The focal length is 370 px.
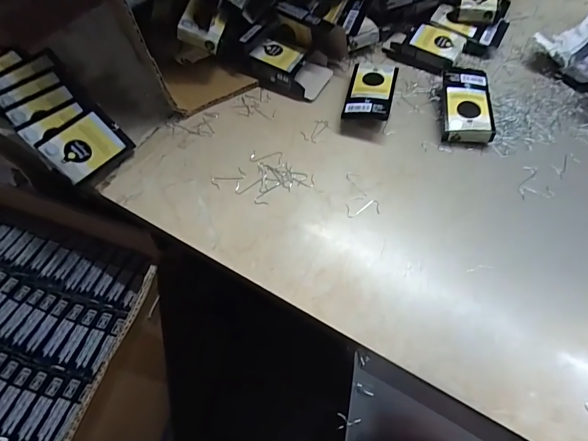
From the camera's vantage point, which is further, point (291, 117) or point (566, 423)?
point (291, 117)

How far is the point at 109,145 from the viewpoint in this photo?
41.0 centimetres

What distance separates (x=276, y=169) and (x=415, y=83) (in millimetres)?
220

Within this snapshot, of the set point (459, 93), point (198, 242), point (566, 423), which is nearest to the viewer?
point (566, 423)

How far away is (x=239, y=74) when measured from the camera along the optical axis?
0.484m

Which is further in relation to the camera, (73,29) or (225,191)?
(73,29)

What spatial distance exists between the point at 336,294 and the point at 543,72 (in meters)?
0.406

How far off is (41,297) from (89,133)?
0.220m

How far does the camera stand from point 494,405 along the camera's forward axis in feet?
0.910

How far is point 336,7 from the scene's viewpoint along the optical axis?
45.8 cm

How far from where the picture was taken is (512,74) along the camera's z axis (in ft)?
1.514

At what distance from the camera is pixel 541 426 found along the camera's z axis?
0.268 metres

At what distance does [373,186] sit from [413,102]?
139 millimetres

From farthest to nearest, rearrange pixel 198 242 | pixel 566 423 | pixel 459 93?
pixel 459 93
pixel 198 242
pixel 566 423

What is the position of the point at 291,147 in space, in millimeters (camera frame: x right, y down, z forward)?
(-1, -84, 427)

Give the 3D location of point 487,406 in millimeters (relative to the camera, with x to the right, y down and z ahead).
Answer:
(152, 146, 278)

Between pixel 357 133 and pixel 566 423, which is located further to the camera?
pixel 357 133

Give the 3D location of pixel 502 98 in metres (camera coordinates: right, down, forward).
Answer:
(0.261, -0.153, 0.441)

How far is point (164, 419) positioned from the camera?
22.21 inches

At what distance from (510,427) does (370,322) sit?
0.131 meters

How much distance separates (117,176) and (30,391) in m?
0.249

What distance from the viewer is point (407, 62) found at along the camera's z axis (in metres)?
0.478

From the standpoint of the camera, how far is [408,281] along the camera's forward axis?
33.5cm
